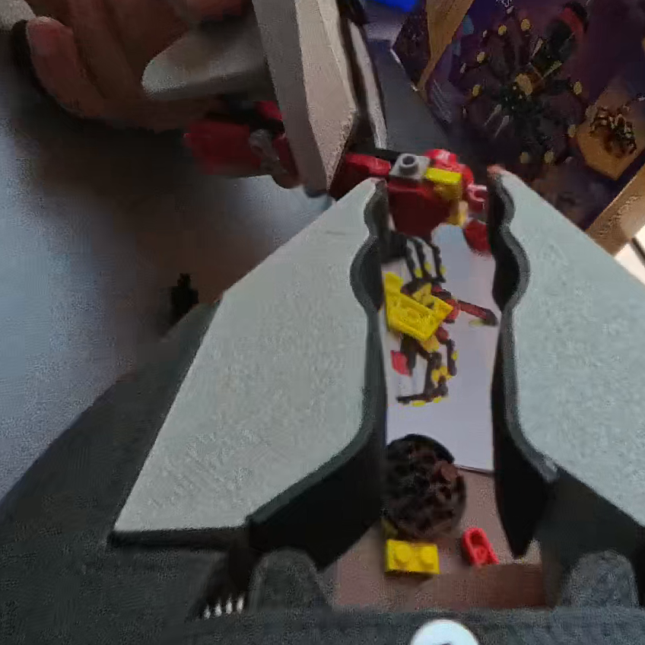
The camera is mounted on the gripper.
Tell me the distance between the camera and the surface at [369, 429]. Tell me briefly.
Approximately 7.6 cm.

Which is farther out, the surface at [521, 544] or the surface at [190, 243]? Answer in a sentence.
The surface at [190, 243] is more distant.

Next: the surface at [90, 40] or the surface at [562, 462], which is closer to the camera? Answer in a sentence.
It looks like the surface at [562, 462] is nearer.

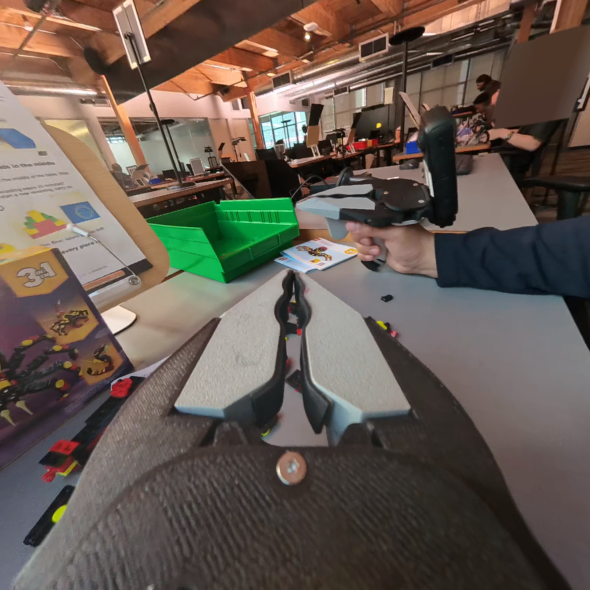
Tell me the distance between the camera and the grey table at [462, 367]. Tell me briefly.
Approximately 20.9 cm.

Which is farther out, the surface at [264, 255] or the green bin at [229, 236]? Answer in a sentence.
The green bin at [229, 236] is more distant.

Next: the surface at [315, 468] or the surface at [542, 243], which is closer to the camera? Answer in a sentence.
It looks like the surface at [315, 468] is nearer.

